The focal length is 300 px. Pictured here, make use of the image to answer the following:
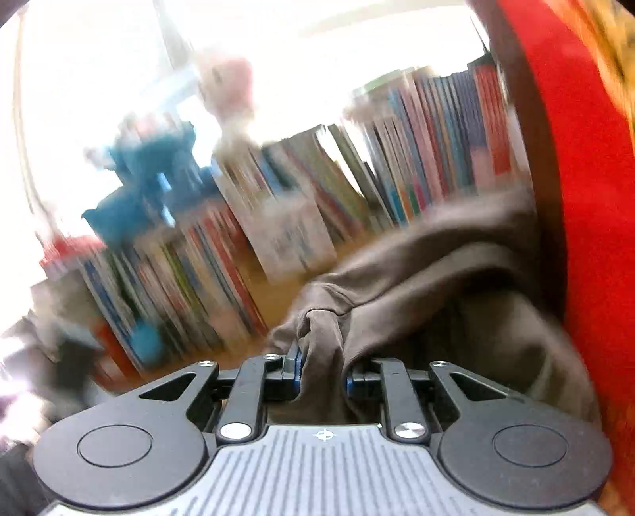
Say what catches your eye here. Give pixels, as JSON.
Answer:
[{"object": "red bag", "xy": [587, 198]}, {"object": "garment", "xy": [417, 286]}]

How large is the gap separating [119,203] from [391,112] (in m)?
0.514

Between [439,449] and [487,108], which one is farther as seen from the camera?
[487,108]

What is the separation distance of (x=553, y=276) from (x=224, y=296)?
506mm

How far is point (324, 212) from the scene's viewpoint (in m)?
0.459

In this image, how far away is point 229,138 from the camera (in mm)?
464

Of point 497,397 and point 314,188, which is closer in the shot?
point 497,397

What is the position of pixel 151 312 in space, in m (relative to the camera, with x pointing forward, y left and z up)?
(0.532, 0.356, -0.073)

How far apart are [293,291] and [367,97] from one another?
0.333 metres

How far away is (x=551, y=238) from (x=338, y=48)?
575 mm

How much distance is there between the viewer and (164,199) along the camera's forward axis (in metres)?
0.487

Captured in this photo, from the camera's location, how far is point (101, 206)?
1.493 ft

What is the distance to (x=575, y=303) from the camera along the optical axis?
130 millimetres

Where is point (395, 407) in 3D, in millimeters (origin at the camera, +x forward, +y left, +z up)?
(67, -18, -33)

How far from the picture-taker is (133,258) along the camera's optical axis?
50.7 cm

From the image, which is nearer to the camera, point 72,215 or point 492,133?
point 492,133

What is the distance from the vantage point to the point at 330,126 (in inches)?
17.44

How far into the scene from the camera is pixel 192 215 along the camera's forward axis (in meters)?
0.483
